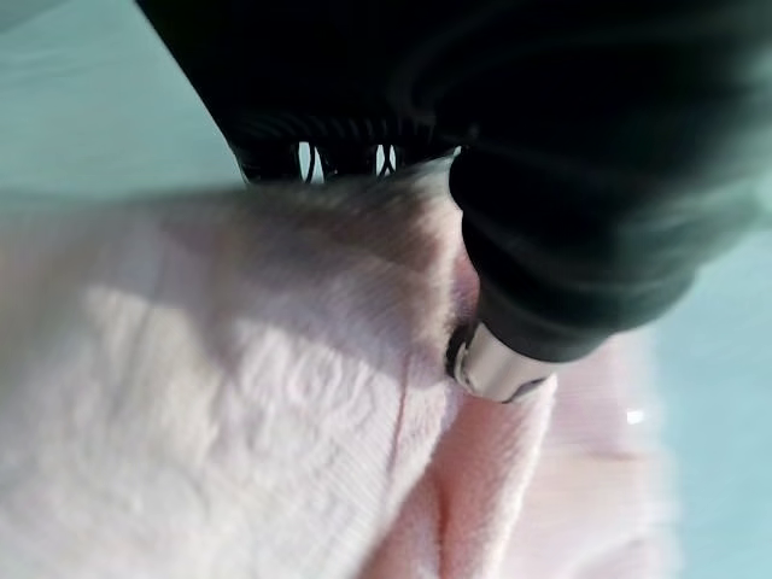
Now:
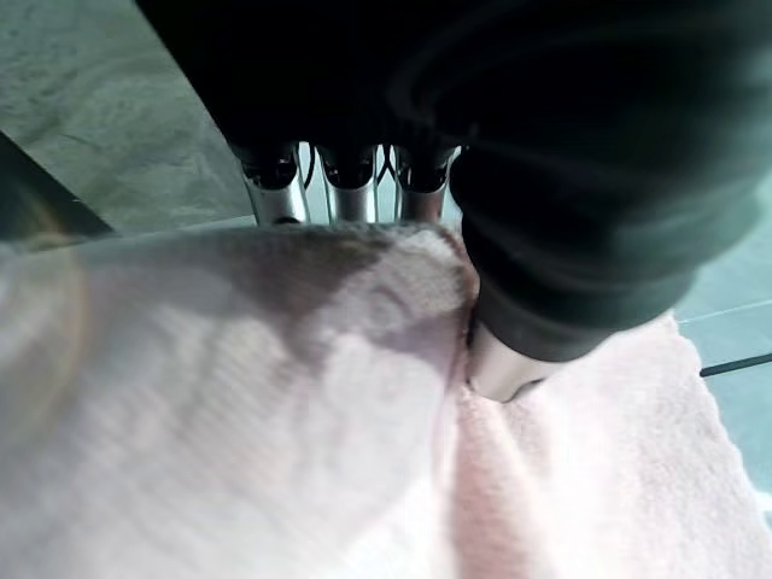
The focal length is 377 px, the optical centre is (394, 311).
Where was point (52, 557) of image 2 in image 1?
out of view
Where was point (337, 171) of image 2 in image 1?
on the gripper
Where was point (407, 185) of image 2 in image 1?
moved
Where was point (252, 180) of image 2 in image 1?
on the gripper
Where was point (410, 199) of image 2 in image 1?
moved
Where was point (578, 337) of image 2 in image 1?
on the gripper
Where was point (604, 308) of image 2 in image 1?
on the gripper
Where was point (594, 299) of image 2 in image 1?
on the gripper
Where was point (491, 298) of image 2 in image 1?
on the gripper
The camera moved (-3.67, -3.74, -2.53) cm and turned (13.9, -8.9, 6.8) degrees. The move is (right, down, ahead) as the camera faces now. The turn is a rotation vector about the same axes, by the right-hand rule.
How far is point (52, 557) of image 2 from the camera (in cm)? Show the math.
Match in image 1: out of view, so can't triangulate
Estimated depth ≈ 10.0 cm
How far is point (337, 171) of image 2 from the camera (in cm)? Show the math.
Match in image 1: it moves with the camera, so can't triangulate
Estimated depth ≈ 12.1 cm
